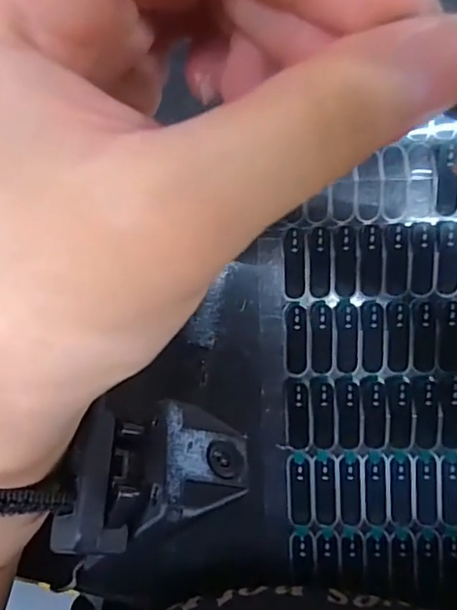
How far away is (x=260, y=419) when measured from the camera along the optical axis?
29.2 centimetres

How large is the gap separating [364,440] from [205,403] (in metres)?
0.086

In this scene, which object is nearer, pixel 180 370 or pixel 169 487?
pixel 169 487

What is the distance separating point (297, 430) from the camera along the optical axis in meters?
0.291

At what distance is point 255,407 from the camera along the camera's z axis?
0.292 metres

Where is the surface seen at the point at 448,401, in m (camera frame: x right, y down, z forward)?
(0.112, 0.049, 0.282)

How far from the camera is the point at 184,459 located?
0.476ft

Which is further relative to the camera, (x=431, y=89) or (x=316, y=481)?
(x=316, y=481)

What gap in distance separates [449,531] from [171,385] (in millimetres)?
166

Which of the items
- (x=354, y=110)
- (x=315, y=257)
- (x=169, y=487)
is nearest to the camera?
(x=354, y=110)

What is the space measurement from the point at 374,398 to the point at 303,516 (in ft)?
0.248

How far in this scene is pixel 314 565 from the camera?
0.978 feet

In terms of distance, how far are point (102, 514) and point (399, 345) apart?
0.624ft

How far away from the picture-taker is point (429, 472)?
11.49 inches

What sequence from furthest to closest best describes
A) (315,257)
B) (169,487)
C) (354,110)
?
1. (315,257)
2. (169,487)
3. (354,110)

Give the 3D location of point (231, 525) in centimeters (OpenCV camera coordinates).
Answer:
(0.1, 12.0, 30.3)

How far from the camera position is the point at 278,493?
0.297 m

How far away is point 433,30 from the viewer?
0.070 metres

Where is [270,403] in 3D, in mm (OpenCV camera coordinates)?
(22, 52, 291)

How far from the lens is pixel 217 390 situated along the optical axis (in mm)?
293

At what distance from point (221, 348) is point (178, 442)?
14.3 centimetres

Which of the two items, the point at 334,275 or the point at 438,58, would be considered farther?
the point at 334,275

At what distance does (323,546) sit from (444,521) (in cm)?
6.5
